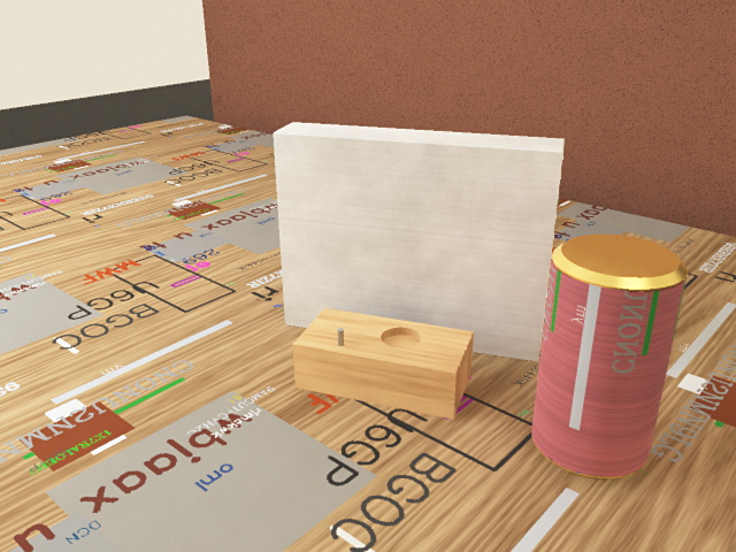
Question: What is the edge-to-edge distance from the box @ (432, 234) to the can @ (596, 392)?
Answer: 0.059 m

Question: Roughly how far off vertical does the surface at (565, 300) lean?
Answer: 0°

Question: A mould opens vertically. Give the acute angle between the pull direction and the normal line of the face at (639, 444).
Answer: 90°

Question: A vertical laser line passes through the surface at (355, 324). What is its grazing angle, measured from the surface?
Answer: 90°

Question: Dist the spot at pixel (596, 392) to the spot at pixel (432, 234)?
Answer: 0.165 m

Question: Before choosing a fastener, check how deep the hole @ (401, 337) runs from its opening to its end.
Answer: 0.006 m

